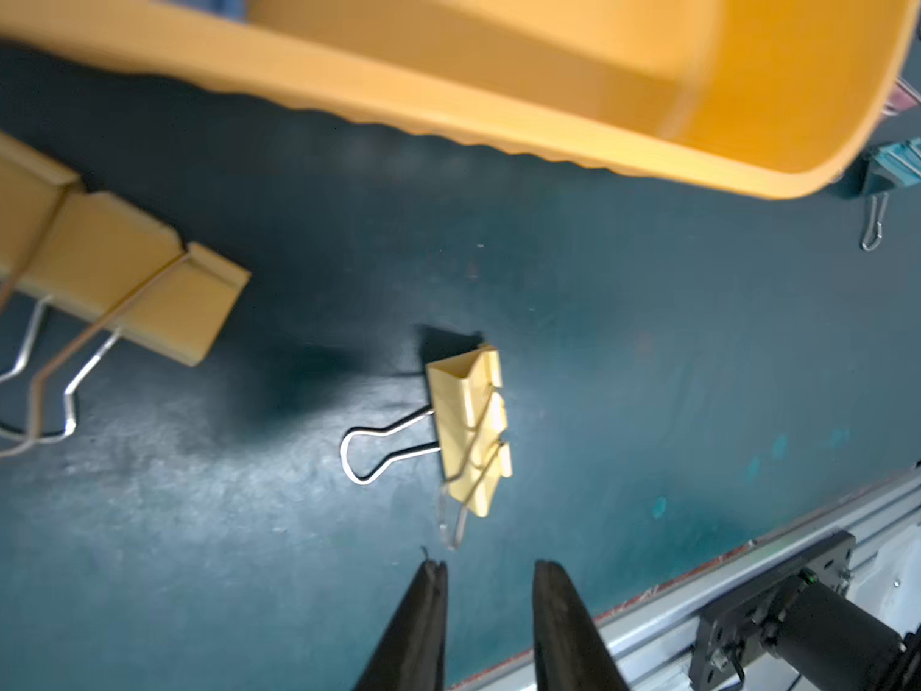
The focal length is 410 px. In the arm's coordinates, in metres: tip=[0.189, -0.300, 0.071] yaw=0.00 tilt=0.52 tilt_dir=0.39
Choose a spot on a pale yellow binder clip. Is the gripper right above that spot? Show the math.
Pale yellow binder clip: at (470, 431)
Spot straight below the gripper: (410, 457)
Error right in the picture ≈ 0.018 m
Error up in the picture ≈ 0.011 m
Picture right, in the arm's axes = (cos(yaw), sin(yaw)) = (cos(0.00), sin(0.00)) = (1.000, 0.000)
Picture up, in the arm's axes = (-sin(yaw), cos(yaw)) = (0.000, 1.000)
Move = error right × picture right + error up × picture up = 0.018 × (1.000, 0.000) + 0.011 × (0.000, 1.000) = (0.018, 0.011) m
Target = tip + move = (0.189, -0.300) + (0.018, 0.011) = (0.207, -0.289) m
Distance to move = √(0.018² + 0.011²) = 0.021 m
Lined up (within 0.02 m)? 0.021 ≥ 0.02, so no
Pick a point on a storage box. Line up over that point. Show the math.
Storage box: at (483, 127)
Spot straight below the gripper: (410, 457)
Error right in the picture ≈ -0.003 m
Error up in the picture ≈ 0.089 m
Picture right, in the arm's axes = (cos(yaw), sin(yaw)) = (cos(0.00), sin(0.00)) = (1.000, 0.000)
Picture up, in the arm's axes = (-sin(yaw), cos(yaw)) = (0.000, 1.000)
Move = error right × picture right + error up × picture up = -0.003 × (1.000, 0.000) + 0.089 × (0.000, 1.000) = (-0.003, 0.089) m
Target = tip + move = (0.189, -0.300) + (-0.003, 0.089) = (0.186, -0.211) m
Distance to move = √((-0.003)² + 0.089²) = 0.089 m
Lined up to begin with (within 0.02 m)? 0.089 ≥ 0.02, so no
